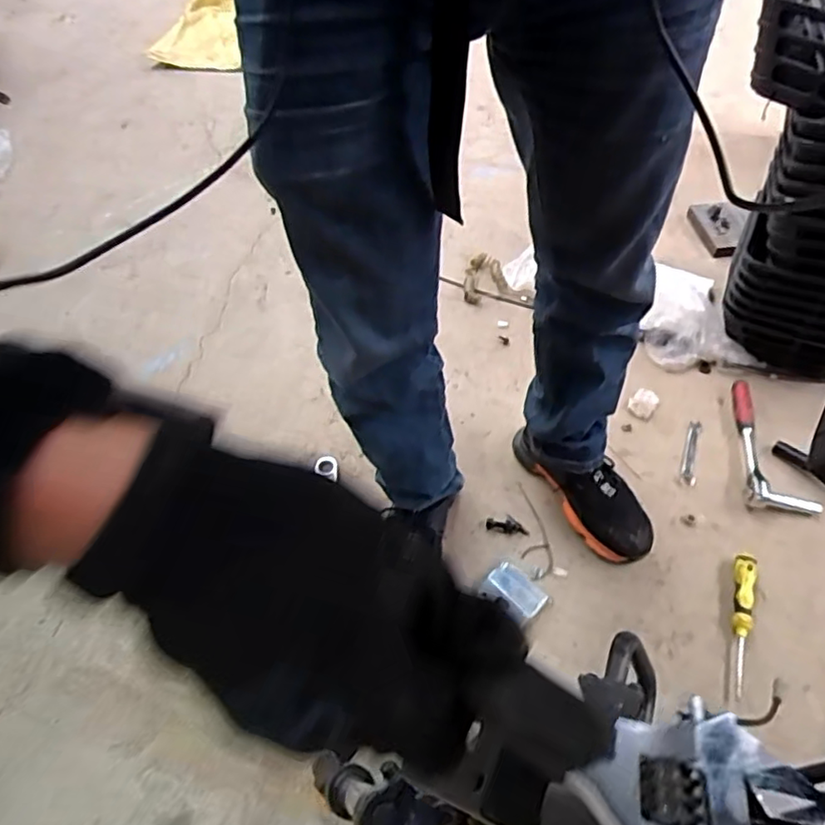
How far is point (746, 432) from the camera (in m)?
0.96
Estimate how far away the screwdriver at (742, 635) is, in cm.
81.9
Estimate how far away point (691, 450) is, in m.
1.00
